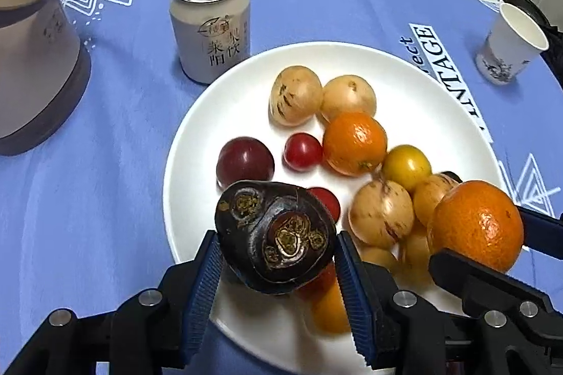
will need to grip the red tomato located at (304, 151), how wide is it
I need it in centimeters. About 2.8 cm.
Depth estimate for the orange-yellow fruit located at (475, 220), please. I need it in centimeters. About 10.8 cm.
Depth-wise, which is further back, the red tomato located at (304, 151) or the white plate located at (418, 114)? The white plate.
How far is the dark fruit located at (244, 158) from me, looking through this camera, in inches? About 7.8 in.
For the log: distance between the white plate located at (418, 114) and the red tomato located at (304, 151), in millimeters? About 121 mm.
